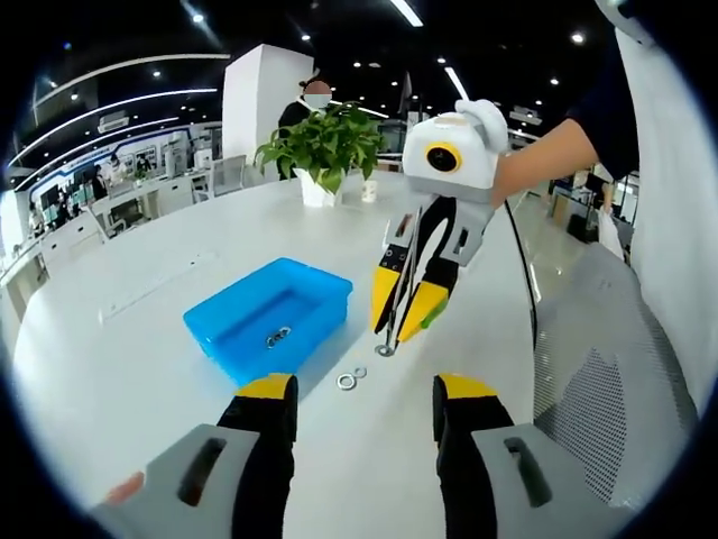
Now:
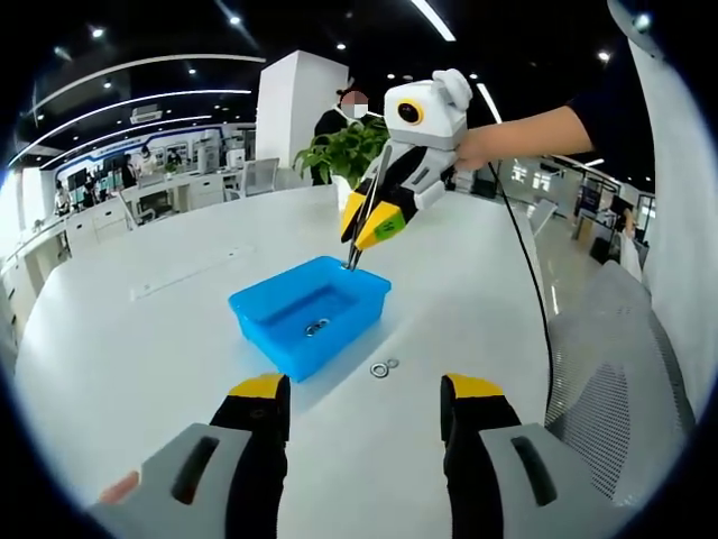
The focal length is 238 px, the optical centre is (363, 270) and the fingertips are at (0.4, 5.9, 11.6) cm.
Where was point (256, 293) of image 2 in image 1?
[210, 307]
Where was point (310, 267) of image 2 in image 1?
[268, 272]
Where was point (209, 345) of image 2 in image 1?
[172, 365]
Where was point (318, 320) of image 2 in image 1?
[278, 329]
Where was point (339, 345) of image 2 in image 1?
[302, 355]
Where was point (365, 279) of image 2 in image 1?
[325, 280]
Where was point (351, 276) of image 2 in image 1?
[312, 278]
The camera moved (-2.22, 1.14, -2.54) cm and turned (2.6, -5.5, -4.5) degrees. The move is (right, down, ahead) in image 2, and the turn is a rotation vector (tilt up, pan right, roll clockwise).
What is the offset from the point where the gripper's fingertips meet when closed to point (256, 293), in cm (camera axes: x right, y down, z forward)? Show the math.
Same point in image 1: (210, 307)
Lens distortion: too large to triangulate
Estimated depth ~ 27.1 cm
Right of the camera ~ -13.2 cm
Down from the camera ~ 2.8 cm
From the fingertips = (right, down, depth) - fingertips = (-13.2, 2.8, 27.1) - (0.4, 5.9, 11.6) = (-13.6, -3.1, 15.5) cm
Between the fingers? no
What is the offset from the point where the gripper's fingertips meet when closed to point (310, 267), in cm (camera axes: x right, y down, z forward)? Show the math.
Same point in image 1: (268, 272)
Lens distortion: too large to triangulate
Estimated depth ~ 33.5 cm
Right of the camera ~ -7.7 cm
Down from the camera ~ -0.4 cm
From the fingertips = (right, down, depth) - fingertips = (-7.7, -0.4, 33.5) - (0.4, 5.9, 11.6) = (-8.1, -6.3, 21.9) cm
Between the fingers? no
